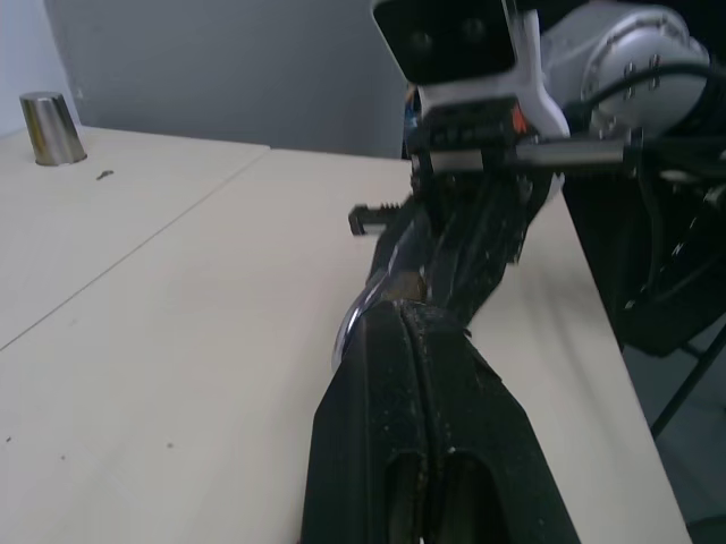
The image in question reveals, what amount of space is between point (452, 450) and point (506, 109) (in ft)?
0.40

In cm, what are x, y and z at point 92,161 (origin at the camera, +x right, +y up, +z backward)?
(-32.5, 13.5, -53.0)

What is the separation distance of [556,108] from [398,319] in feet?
0.41

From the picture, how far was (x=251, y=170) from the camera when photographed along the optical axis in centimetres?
52.6

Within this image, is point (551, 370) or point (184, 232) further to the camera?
point (184, 232)

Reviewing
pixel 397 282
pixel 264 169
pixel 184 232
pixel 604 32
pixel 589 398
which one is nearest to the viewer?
pixel 397 282

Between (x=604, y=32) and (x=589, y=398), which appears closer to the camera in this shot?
(x=604, y=32)

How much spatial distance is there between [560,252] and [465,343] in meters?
0.34

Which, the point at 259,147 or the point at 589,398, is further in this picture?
the point at 259,147

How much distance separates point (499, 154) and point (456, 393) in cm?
10.5

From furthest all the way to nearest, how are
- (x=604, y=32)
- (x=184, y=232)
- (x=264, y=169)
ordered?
(x=264, y=169), (x=184, y=232), (x=604, y=32)

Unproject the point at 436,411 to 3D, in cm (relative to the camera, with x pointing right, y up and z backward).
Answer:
(1.0, -1.9, -6.2)

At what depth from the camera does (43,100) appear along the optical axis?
18.75 inches

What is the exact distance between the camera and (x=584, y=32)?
8.33 inches

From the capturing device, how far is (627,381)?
26.1cm

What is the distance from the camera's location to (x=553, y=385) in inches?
10.06

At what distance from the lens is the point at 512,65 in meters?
0.14

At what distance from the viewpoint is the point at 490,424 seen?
0.200ft

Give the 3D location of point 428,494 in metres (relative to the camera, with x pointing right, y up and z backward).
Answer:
(0.009, -0.030, -0.061)

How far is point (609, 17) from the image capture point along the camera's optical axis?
20.8 cm

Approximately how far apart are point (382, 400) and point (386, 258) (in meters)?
0.07

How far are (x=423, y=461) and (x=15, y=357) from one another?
293mm

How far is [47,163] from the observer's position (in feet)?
1.68
